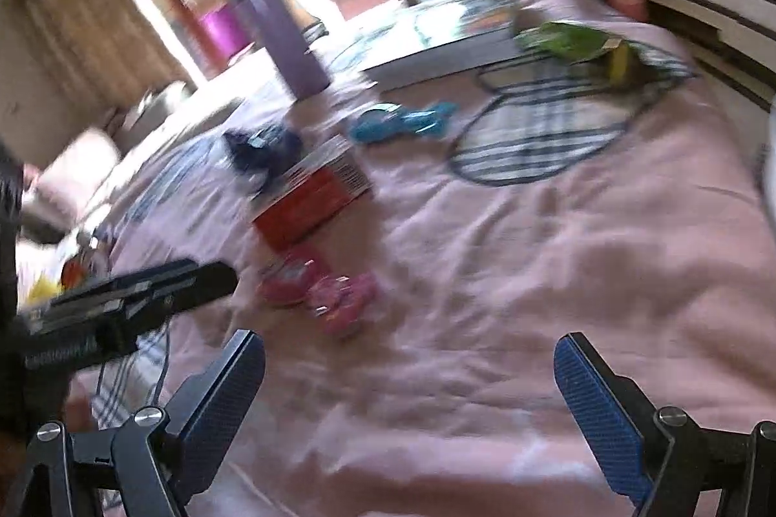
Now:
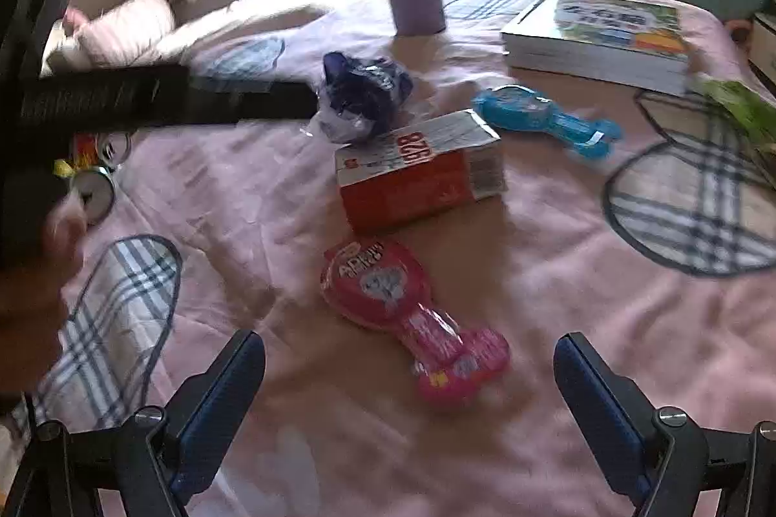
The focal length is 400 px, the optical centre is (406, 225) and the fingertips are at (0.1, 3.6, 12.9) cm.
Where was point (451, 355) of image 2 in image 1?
[340, 297]
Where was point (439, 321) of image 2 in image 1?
[330, 280]
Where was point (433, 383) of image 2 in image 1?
[329, 318]
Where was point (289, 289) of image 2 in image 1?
[240, 305]
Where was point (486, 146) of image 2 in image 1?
[340, 157]
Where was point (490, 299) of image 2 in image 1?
[368, 257]
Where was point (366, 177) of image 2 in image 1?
[266, 208]
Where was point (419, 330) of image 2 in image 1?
[319, 291]
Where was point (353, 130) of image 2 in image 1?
[254, 181]
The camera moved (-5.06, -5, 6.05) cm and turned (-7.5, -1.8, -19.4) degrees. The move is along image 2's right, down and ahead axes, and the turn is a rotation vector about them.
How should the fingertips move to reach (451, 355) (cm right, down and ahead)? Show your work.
In image 1: (340, 297)
Lens distortion: small
With the camera's turn undone = (340, 297) rotated by (7.5, 1.8, 19.4) degrees = (342, 221)
Parallax in y = 221 - 355 = -134 px
Pixels from centre = 221 - 225 = -4 px
Depth = (focal length · move down - pixels from centre · move ahead) / parallax = (400 · (-5) - (-4) · 6.05) / (-134) = (-2000 - (-24.2)) / (-134) = -1975.8 / (-134) = 14.7 cm
Right of the camera ≈ 1.8 cm
Down from the camera ≈ 5.0 cm
From the fingertips = (right, down, depth) - fingertips = (1.8, 5.0, 14.7) - (0.1, 3.6, 12.9) = (1.7, 1.4, 1.8) cm
Between the fingers? no
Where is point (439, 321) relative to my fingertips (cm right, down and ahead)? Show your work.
In image 1: (330, 280)
Lens distortion: small
With the camera's turn undone = (330, 280) rotated by (7.5, 1.8, 19.4) degrees = (338, 202)
Parallax in y = 202 - 321 = -119 px
Pixels from centre = 202 - 225 = -23 px
Depth = (focal length · move down - pixels from centre · move ahead) / parallax = (400 · (-5) - (-23) · 6.05) / (-119) = (-2000 - (-139.15)) / (-119) = -1860.85 / (-119) = 15.6 cm
Right of the camera = (x - centre x) · depth / focal length = (439 - 406) · 15.6 / 400 = 1.3 cm
Down from the camera = (y - centre y) · depth / focal length = (321 - 225) · 15.6 / 400 = 3.7 cm
From the fingertips = (right, down, depth) - fingertips = (1.3, 3.7, 15.6) - (0.1, 3.6, 12.9) = (1.2, 0.1, 2.7) cm
Between the fingers? no
